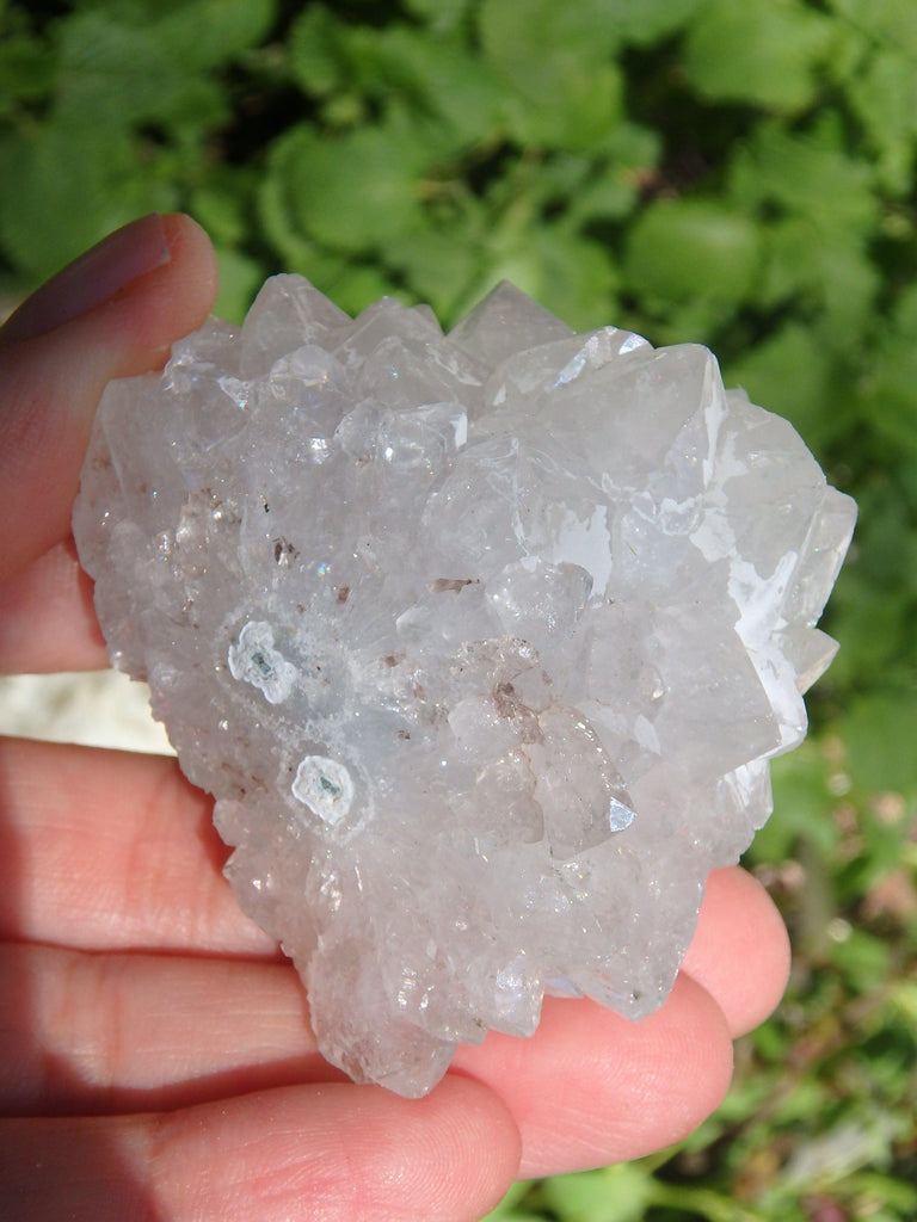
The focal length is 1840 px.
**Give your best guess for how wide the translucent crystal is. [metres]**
0.067

